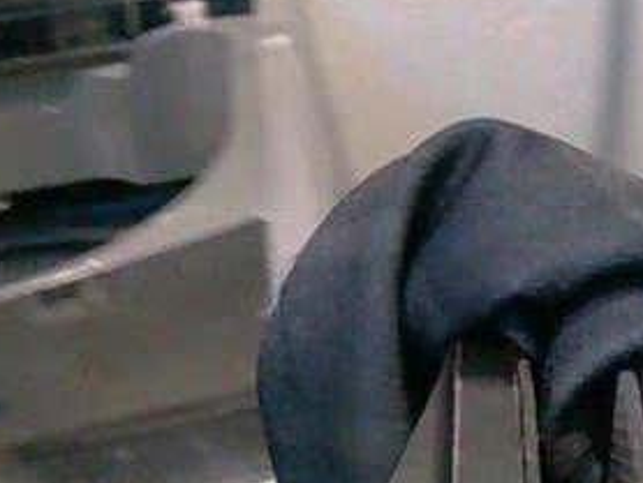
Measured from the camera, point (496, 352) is 9.0 cm away.
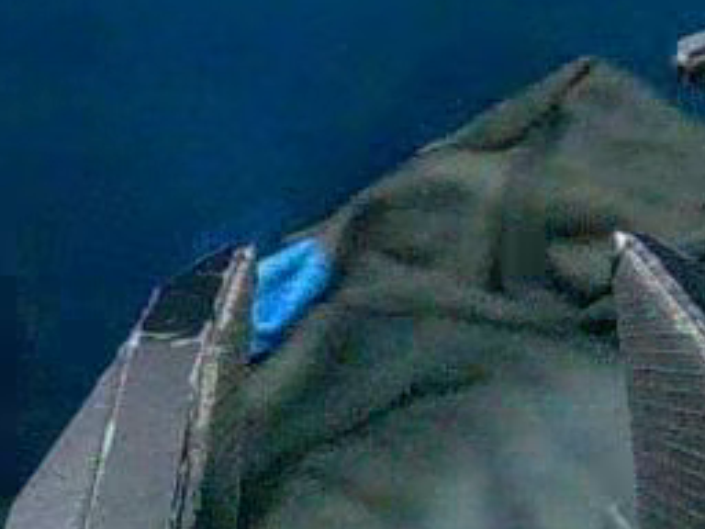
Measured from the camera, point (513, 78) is 26.2 cm away.
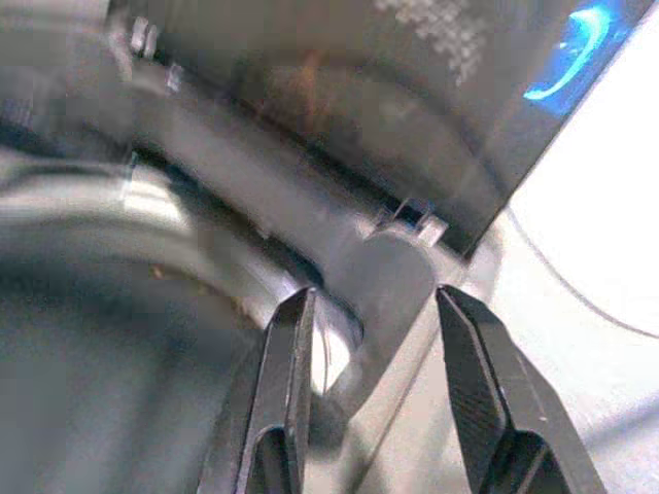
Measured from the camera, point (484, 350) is 8.3 cm away.
